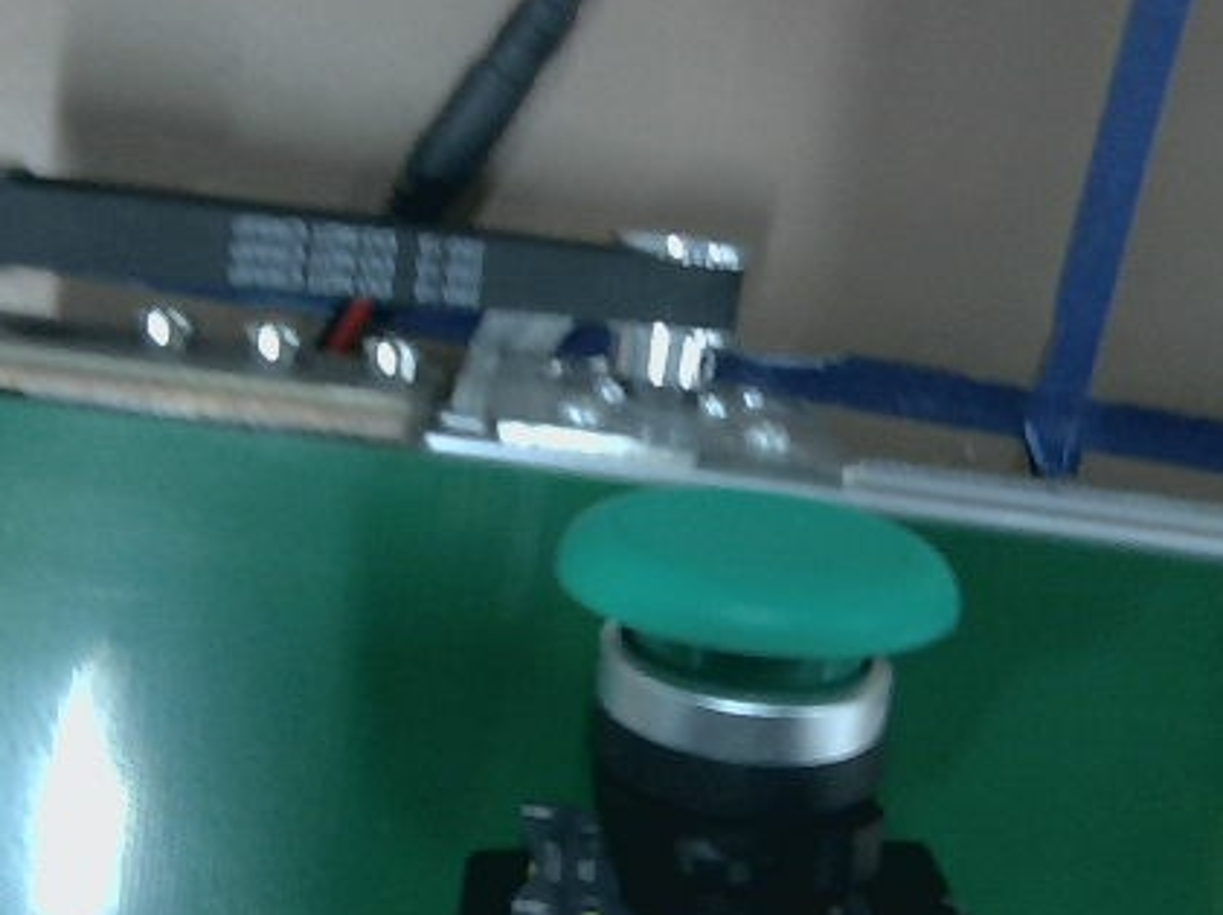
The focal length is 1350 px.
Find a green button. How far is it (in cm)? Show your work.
Position in the image: (701, 567)
Opposite edges: (558, 556), (957, 593)
Size in the image = √((957 − 558)² + (593 − 556)²) = 401 px
True size ≈ 4.2 cm
Depth = focal length × true size / size in the image = 1350 × 4.2 / 401 = 14.1 cm
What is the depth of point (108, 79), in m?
0.224
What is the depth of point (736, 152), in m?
0.230
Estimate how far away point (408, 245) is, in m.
0.179
